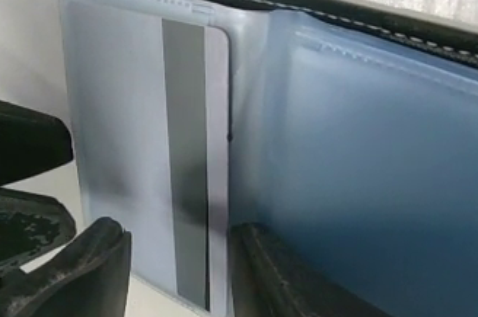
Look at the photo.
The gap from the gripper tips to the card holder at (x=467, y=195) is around 7.2 cm.
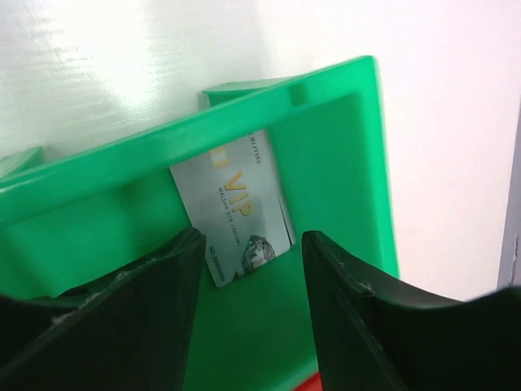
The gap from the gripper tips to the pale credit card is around 3.7 cm.
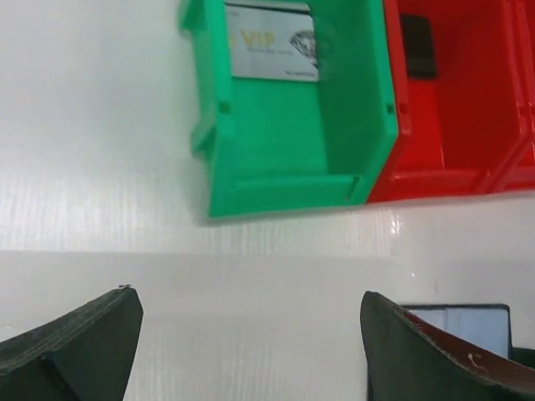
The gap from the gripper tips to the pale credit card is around 25.3 cm.
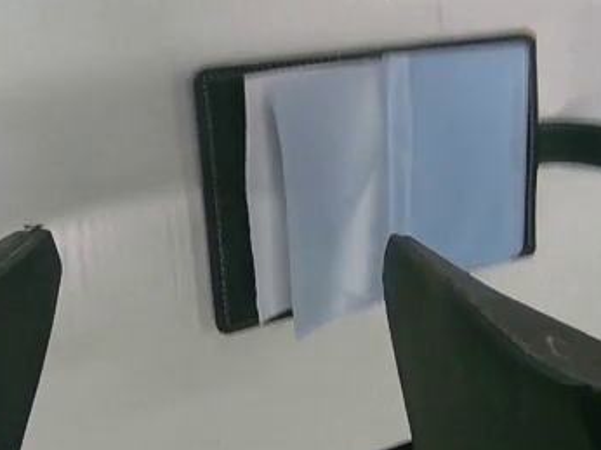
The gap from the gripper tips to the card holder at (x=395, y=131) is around 14.7 cm.
